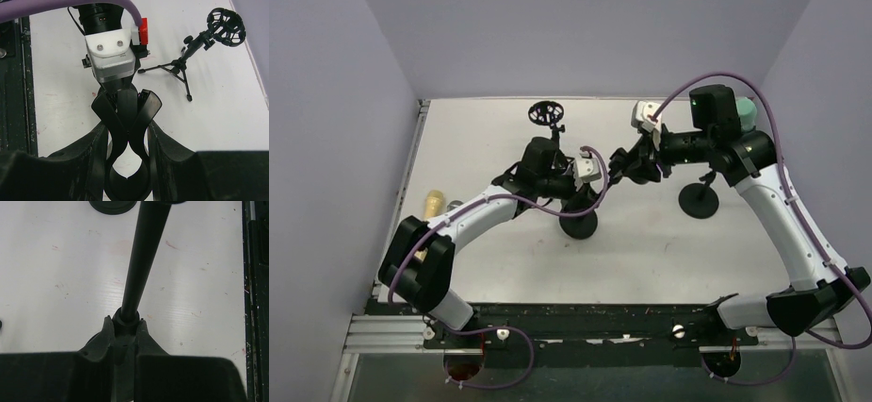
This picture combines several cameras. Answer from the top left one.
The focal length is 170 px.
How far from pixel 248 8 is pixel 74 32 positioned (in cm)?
59.8

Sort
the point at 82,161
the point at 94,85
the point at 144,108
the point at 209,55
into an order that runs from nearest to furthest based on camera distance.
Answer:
the point at 82,161, the point at 144,108, the point at 94,85, the point at 209,55

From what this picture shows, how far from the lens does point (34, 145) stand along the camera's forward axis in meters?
0.42

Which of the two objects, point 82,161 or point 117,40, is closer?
point 82,161

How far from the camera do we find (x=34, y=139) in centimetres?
42.5

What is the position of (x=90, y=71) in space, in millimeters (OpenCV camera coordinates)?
(-133, -88, 482)

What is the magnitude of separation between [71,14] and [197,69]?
1.429 feet

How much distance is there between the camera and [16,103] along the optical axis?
0.43 metres

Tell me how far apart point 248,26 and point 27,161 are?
0.75 meters

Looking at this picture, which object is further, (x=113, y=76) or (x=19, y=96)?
(x=19, y=96)

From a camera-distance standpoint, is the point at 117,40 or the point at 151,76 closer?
the point at 117,40

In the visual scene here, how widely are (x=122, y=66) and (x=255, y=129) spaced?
54.1 centimetres

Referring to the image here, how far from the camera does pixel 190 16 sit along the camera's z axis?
1.900 feet

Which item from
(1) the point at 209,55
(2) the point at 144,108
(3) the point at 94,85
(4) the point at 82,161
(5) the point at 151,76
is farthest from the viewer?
(1) the point at 209,55

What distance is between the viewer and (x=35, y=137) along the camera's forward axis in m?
0.43

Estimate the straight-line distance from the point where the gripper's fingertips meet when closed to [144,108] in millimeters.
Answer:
33

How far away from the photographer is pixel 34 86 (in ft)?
1.48

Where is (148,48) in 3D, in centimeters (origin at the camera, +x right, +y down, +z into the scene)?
(4.2, -16.9, 52.7)

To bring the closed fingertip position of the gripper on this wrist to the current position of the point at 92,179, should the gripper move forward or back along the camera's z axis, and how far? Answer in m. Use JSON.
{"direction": "back", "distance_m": 0.065}

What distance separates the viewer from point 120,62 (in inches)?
6.08

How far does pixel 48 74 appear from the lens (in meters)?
0.46

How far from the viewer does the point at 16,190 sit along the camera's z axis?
1.46 inches

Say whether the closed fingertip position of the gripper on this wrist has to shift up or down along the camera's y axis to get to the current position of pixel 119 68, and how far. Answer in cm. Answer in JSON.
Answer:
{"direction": "up", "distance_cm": 5.1}

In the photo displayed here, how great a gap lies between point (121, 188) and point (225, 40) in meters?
0.35

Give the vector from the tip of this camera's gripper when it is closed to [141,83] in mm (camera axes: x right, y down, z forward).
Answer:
(23, -72, 347)

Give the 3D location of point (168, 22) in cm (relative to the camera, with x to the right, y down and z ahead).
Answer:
(11.3, -26.9, 56.0)

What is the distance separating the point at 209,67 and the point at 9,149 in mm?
620
